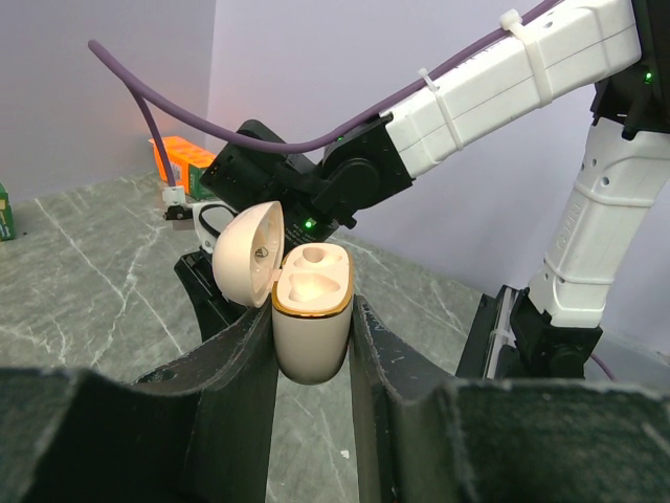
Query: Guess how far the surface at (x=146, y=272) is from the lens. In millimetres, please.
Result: The camera's distance to the surface at (x=146, y=272) comes out to 568 millimeters.
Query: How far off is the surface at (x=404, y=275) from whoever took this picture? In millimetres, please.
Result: The estimated depth of the surface at (x=404, y=275) from the camera is 720 millimeters.
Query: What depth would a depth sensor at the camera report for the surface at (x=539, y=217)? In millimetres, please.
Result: The distance from the camera to the surface at (x=539, y=217) is 685 millimeters.
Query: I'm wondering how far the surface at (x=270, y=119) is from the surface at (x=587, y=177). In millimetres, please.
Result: Taking depth into account, the surface at (x=587, y=177) and the surface at (x=270, y=119) are 638 millimeters apart.
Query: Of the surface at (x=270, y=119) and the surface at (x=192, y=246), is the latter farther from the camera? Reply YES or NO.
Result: NO.
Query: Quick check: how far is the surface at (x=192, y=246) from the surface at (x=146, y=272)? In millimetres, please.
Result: The distance of the surface at (x=192, y=246) from the surface at (x=146, y=272) is about 97 millimeters.
